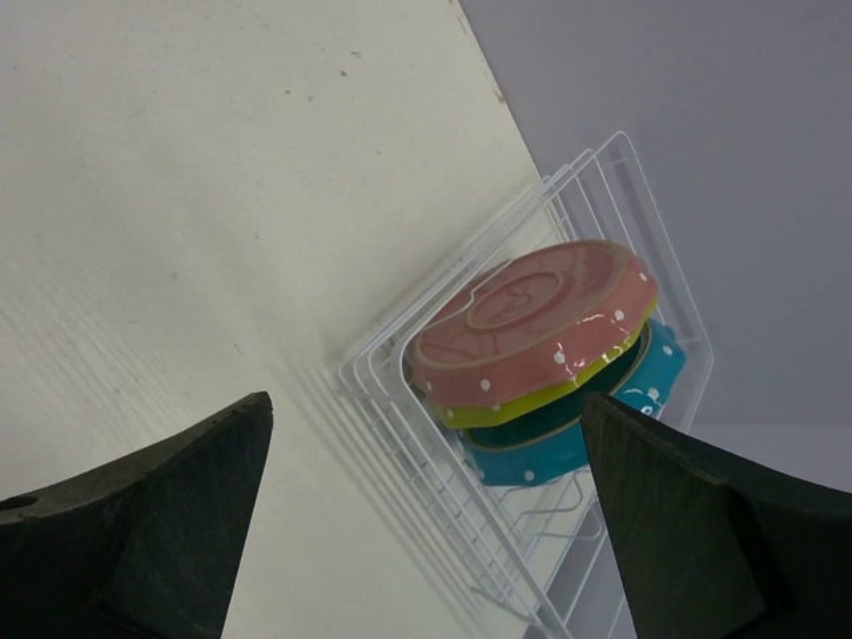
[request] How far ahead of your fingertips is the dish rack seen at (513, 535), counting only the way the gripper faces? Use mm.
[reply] Around 107 mm to go.
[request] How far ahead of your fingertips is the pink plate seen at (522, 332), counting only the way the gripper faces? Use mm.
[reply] Around 146 mm to go.
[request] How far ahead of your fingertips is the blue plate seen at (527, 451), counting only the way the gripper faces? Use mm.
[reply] Around 92 mm to go.
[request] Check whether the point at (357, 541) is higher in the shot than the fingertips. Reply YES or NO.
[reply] NO.
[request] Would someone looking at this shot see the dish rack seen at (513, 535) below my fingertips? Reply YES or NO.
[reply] YES.
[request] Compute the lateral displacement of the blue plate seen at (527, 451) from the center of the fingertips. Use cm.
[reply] About 6.8 cm to the right, I think.
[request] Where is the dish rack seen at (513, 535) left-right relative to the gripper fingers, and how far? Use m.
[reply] Estimate: 0.083 m to the right.
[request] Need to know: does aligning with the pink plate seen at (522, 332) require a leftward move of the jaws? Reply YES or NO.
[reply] NO
